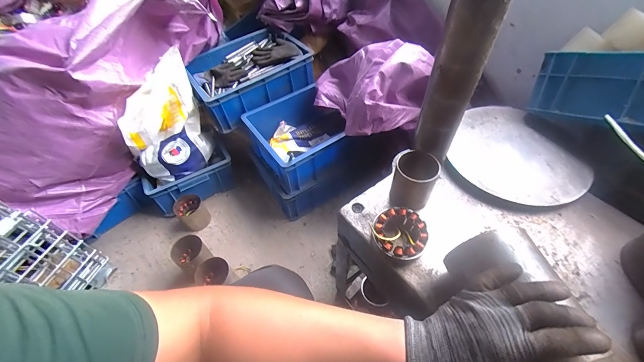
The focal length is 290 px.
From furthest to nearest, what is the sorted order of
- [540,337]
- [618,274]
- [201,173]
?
[201,173], [618,274], [540,337]

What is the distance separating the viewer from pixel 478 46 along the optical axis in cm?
36.0

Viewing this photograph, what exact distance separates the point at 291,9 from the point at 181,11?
38.8 cm

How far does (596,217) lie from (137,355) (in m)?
0.670

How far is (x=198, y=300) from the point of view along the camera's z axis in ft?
1.080

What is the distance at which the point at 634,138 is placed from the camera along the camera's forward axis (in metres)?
0.488

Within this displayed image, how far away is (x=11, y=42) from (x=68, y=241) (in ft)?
1.612

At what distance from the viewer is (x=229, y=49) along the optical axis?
1080 millimetres

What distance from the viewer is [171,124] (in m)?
0.904

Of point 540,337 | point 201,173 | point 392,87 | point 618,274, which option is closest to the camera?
point 540,337

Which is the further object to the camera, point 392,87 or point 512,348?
point 392,87

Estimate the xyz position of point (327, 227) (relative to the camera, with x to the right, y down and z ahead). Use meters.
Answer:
(0.017, 0.159, 0.988)

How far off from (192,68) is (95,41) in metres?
0.374

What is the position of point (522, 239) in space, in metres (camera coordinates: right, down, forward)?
(0.248, 0.072, 0.359)

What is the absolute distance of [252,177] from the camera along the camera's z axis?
3.705ft

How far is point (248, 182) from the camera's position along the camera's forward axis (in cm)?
112.6

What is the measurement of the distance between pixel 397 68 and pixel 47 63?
85.2cm

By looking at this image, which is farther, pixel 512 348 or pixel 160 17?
pixel 160 17

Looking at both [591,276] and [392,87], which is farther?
[392,87]

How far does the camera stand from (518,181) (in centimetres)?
52.5

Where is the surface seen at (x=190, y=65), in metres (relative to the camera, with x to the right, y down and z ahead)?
(-0.468, -0.413, 1.039)

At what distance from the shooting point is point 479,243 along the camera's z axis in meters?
0.362

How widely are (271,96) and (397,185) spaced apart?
639mm
